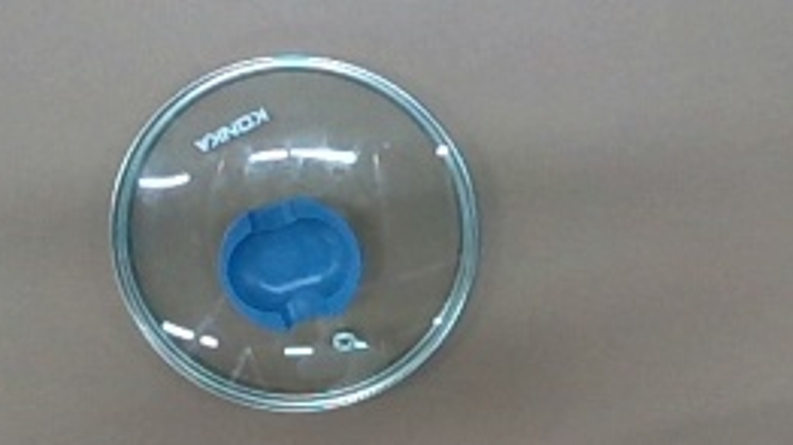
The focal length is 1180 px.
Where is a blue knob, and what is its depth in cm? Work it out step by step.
Pixel: (289, 255)
Endpoints: (221, 283), (358, 243)
Span in pixels = √((358 - 221)² + (283 - 243)²) = 143 px
True span ≈ 6.1 cm
Distance = focal length × true span / span in pixels = 1180 × 6.1 / 143 = 50.3 cm
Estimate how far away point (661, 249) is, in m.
0.561
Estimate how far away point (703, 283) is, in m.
0.566
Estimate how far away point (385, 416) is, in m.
0.577
